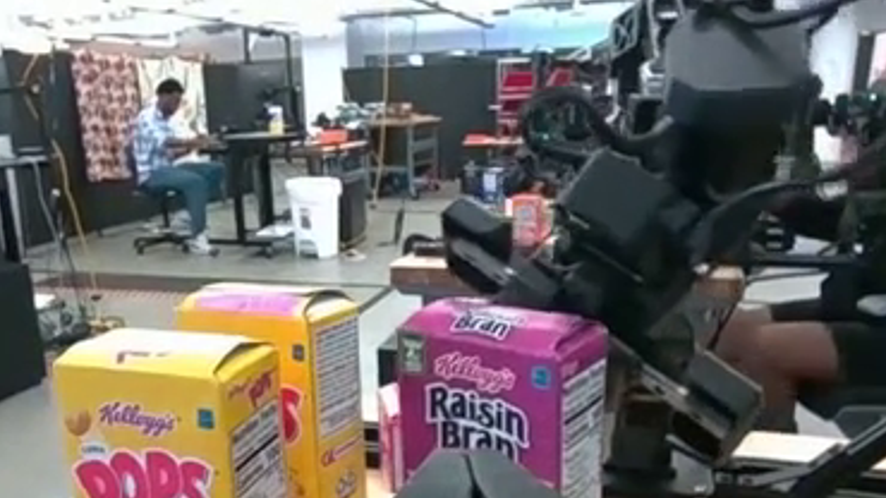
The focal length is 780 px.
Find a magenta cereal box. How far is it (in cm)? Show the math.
Pixel: (501, 367)
Opposite edges: (400, 400), (601, 410)
Apparent size = √((601 - 400)² + (410 - 400)²) = 201 px
Actual size ≈ 8.2 cm
Distance from the camera = focal length × actual size / apparent size = 780 × 8.2 / 201 = 31.8 cm
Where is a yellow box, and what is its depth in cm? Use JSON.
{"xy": [166, 393], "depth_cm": 27.5}
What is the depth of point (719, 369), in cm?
35.8
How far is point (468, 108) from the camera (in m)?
5.383
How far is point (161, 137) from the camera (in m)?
5.204
